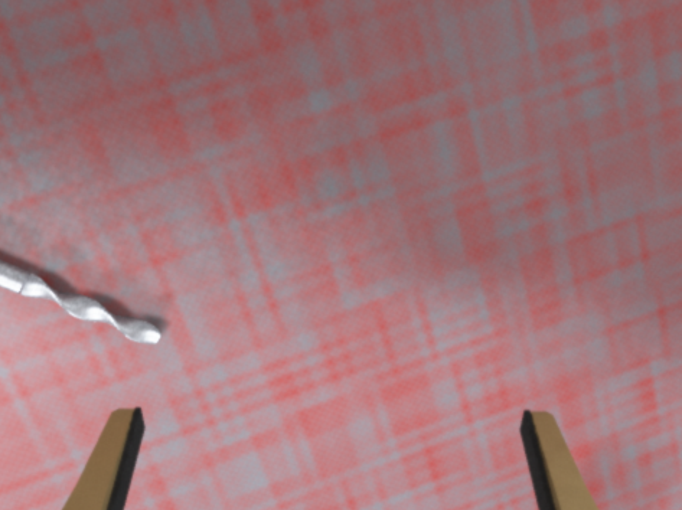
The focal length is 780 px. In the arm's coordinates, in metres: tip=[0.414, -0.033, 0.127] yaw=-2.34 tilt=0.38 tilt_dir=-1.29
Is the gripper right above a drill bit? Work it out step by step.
Drill bit: pixel (20, 281)
Spot straight below the gripper: (262, 244)
Error right in the image ~ -0.063 m
Error up in the image ~ -0.005 m
Image right, in the arm's axes = (cos(yaw), sin(yaw)) = (cos(-2.34), sin(-2.34)) = (-0.696, -0.718)
Image up, in the arm's axes = (-sin(yaw), cos(yaw)) = (0.718, -0.696)
Move = error right * image right + error up * image up = -0.063 * (-0.696, -0.718) + (-0.005) * (0.718, -0.696) = (0.040, 0.049) m
New position = tip + move = (0.414, -0.033) + (0.040, 0.049) = (0.454, 0.016) m
Distance to move = sqrt(0.040**2 + 0.049**2) = 0.063 m
Lined up (within 0.02 m)? 0.063 >= 0.02, so no
